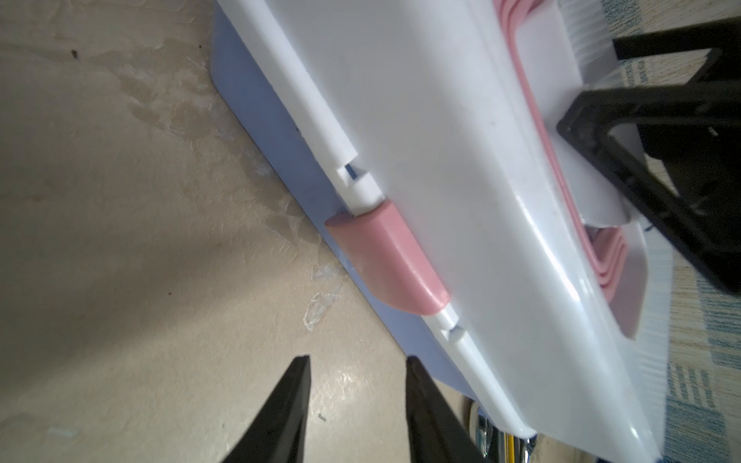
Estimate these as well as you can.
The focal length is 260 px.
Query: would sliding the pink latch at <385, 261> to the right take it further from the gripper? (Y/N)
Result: Y.
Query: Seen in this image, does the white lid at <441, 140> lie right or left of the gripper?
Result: right
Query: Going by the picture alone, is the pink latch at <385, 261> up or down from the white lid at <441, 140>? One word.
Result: down
